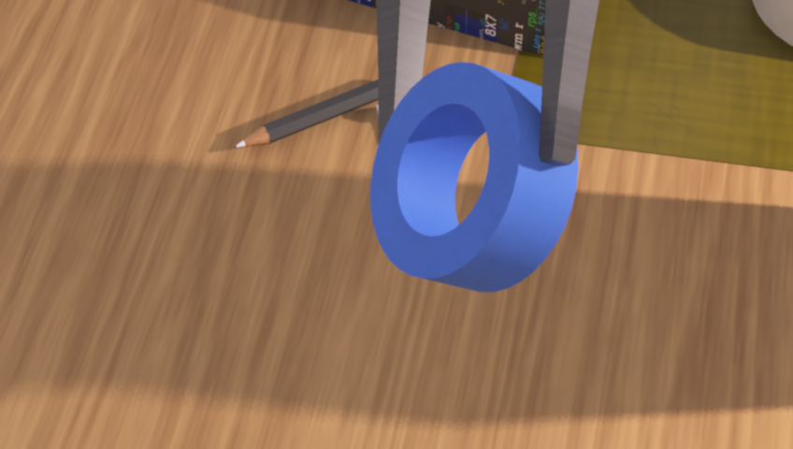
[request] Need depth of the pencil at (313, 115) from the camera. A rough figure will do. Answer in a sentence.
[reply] The range from the camera to the pencil at (313, 115) is 92 cm.
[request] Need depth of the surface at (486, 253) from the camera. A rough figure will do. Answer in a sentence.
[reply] The range from the camera to the surface at (486, 253) is 44 cm.
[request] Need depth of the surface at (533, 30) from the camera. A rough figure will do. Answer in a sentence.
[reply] The range from the camera to the surface at (533, 30) is 94 cm.
